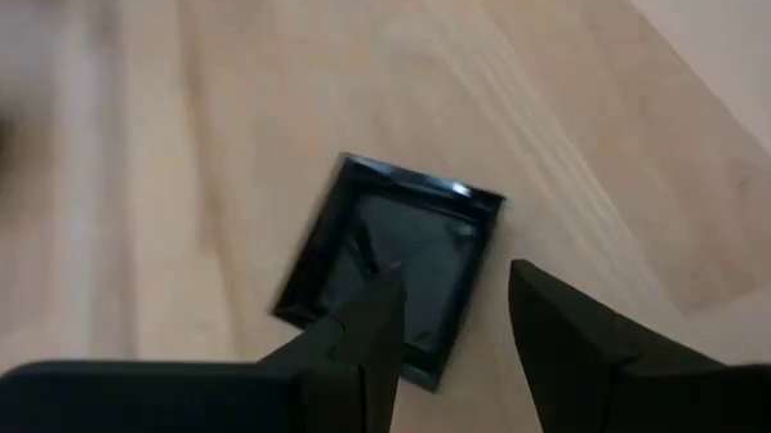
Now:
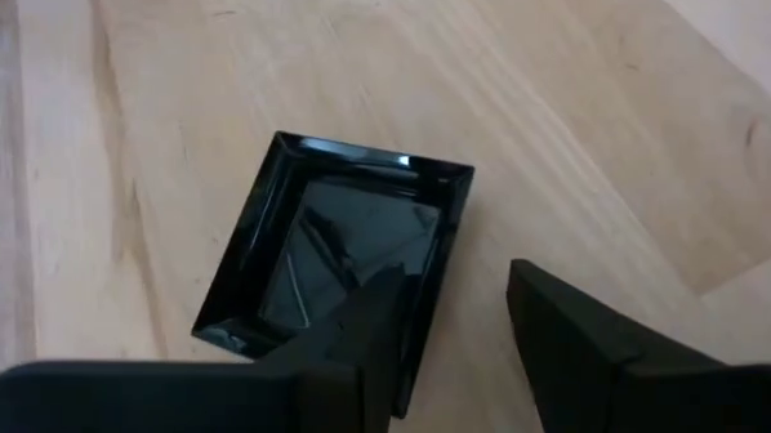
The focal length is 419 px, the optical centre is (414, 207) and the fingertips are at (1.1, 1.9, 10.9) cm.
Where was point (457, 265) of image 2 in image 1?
[487, 277]
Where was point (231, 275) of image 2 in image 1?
[302, 268]
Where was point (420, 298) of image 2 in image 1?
[454, 303]
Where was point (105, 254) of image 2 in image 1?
[192, 239]
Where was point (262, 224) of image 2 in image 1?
[328, 228]
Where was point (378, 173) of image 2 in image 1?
[425, 194]
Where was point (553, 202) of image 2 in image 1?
[571, 230]
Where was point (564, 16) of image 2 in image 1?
[594, 67]
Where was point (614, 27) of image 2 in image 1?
[638, 82]
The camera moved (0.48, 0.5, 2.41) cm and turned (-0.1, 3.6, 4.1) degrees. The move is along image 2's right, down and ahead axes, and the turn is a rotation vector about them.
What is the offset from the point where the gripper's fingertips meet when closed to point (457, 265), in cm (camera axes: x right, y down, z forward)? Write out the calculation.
In image 1: (487, 277)
Lens distortion: small
Without the rotation = (487, 277) rotated by (0.1, -3.6, -4.1) degrees = (465, 271)
Parallax in x = 465 − 457 = 8 px, too small to triangulate
Estimated depth ≈ 11.3 cm
Right of the camera = (x − centre x) × depth ÷ focal length = (457 − 414) × 11.3 ÷ 419 = 1.2 cm
Down from the camera = (y − centre y) × depth ÷ focal length = (265 − 207) × 11.3 ÷ 419 = 1.6 cm
From the fingertips = (right, down, depth) − fingertips = (1.2, 1.6, 11.3) − (1.1, 1.9, 10.9) = (0.1, -0.3, 0.4) cm
If I closed now, would that point be between the fingertips? yes
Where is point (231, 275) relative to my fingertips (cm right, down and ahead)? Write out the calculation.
In image 1: (302, 268)
Lens distortion: small
Without the rotation = (302, 268) rotated by (0.1, -3.6, -4.1) degrees = (278, 277)
Parallax in x = 278 − 231 = 47 px
Pixels from centre = 278 − 414 = -136 px
Depth = (focal length × move right − pixels from centre × move ahead) ÷ parallax = (419 × 0.48 − (-136) × 2.41) ÷ 47 = (201.12 − (-327.76)) ÷ 47 = 528.88 ÷ 47 = 11.3 cm
Right of the camera = (x − centre x) × depth ÷ focal length = (231 − 414) × 11.3 ÷ 419 = -4.9 cm
Down from the camera = (y − centre y) × depth ÷ focal length = (275 − 207) × 11.3 ÷ 419 = 1.8 cm
From the fingertips = (right, down, depth) − fingertips = (-4.9, 1.8, 11.3) − (1.1, 1.9, 10.9) = (-6.0, -0.1, 0.4) cm
If I closed now, would that point be between the fingertips? no
